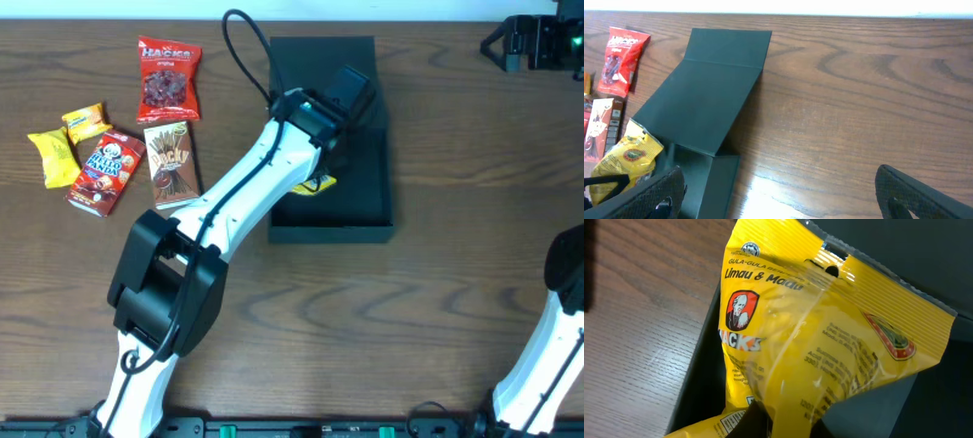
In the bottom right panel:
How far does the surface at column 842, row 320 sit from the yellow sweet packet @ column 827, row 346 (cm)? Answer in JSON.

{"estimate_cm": 1.2}

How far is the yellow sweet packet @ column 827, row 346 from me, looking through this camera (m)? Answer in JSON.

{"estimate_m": 0.069}

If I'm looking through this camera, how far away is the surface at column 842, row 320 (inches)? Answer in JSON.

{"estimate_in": 2.9}

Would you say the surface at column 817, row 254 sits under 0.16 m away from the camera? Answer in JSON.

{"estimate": true}

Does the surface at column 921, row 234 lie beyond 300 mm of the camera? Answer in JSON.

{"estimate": false}

